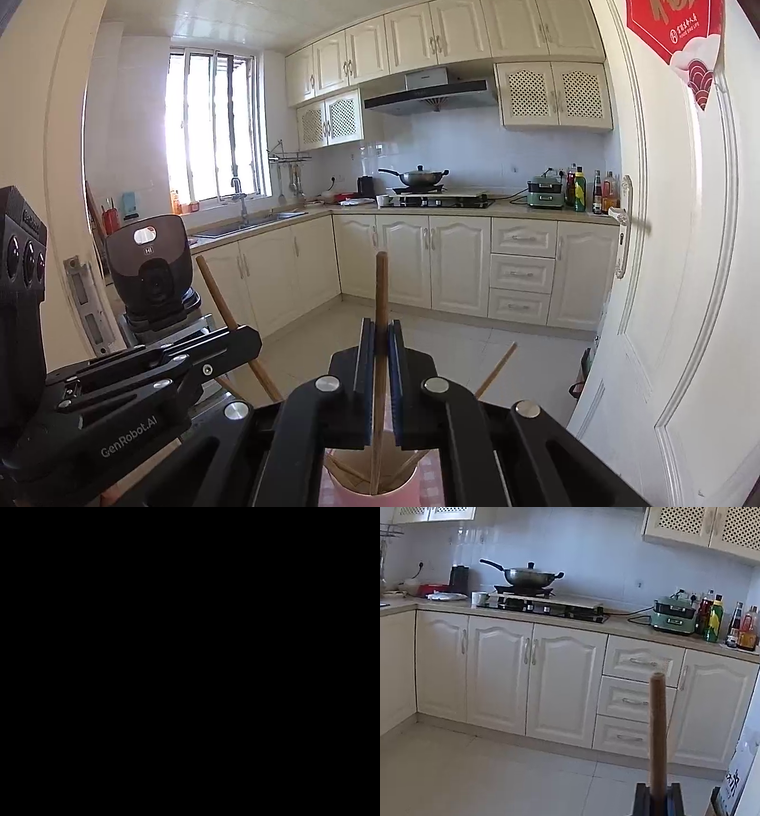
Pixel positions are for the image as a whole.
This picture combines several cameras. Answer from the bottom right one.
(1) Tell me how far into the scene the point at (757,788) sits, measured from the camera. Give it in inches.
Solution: Approximately 29.9 inches.
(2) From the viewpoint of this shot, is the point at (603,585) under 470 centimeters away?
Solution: Yep
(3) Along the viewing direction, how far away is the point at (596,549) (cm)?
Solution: 218.0 centimeters, roughly.
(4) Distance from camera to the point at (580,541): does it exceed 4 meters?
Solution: Nope
